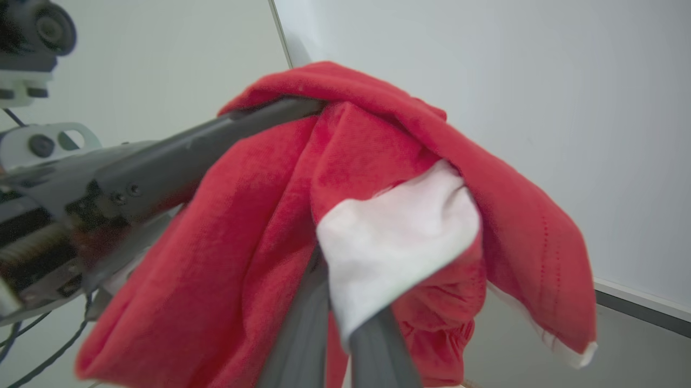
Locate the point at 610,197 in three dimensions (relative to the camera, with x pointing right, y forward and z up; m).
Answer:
(0.496, 0.467, 0.033)

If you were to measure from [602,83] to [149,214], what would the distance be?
2.009ft

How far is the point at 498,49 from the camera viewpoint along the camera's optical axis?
495mm

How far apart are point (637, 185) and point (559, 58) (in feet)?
0.846

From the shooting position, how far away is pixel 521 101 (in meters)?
0.509

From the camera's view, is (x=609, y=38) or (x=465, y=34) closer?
(x=609, y=38)

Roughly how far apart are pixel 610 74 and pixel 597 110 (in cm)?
5.9

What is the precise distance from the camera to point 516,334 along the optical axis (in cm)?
58.3

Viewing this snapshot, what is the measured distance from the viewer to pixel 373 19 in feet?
1.682

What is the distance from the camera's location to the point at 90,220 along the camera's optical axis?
2.99 inches

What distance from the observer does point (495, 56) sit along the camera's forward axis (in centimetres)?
50.5

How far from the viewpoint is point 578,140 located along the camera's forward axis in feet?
1.526

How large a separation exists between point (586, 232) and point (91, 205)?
737 millimetres

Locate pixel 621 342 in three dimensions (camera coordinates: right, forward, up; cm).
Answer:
(56.1, 49.6, -25.7)

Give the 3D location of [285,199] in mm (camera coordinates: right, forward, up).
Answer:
(-16, 74, 5)

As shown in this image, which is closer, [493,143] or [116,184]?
[116,184]

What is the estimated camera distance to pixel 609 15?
35.3 centimetres

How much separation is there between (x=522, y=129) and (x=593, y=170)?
0.485ft

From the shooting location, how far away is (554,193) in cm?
54.4

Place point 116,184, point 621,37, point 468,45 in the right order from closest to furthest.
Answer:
point 116,184 → point 621,37 → point 468,45

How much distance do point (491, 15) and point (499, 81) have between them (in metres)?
0.118

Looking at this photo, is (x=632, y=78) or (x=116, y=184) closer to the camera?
(x=116, y=184)

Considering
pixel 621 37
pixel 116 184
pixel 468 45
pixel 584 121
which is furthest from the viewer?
pixel 468 45
